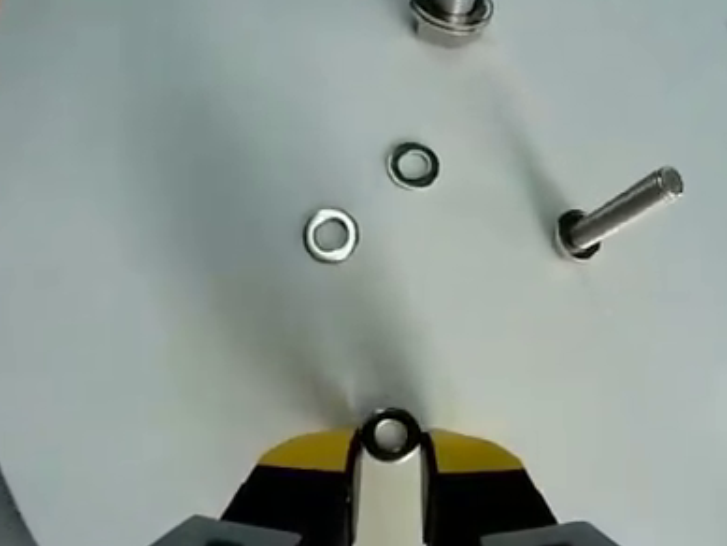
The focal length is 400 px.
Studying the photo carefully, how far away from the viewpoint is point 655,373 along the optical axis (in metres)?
0.13

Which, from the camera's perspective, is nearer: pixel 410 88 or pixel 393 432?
pixel 393 432

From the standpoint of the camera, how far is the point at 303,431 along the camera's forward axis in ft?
0.42

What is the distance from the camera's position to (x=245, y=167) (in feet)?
0.47

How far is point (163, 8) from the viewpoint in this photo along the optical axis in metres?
0.16

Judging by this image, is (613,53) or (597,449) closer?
(597,449)

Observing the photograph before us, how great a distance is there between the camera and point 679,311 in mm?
132

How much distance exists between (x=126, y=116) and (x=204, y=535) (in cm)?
17.3

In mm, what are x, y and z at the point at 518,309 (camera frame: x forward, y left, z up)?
(133, -55, -13)

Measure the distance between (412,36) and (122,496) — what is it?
0.769 ft

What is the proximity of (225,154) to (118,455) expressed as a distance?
12.9 centimetres

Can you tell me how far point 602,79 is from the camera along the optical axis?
152mm

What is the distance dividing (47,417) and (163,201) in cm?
11.3

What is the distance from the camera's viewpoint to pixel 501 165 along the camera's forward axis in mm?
143

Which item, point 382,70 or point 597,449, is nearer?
point 597,449

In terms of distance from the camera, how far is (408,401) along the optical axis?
0.421 ft

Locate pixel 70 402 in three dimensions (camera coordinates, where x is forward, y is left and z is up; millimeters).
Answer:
(128, 125, -56)

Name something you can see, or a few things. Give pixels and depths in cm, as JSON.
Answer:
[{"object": "small bolt", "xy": [619, 212], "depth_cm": 10.2}]
